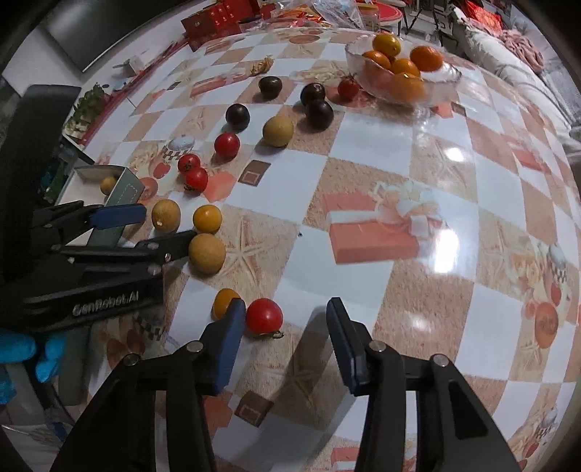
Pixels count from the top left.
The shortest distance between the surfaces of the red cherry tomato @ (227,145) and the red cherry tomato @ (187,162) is 17 millimeters.
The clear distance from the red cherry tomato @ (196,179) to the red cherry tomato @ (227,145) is 19 millimeters.
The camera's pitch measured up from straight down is 23°.
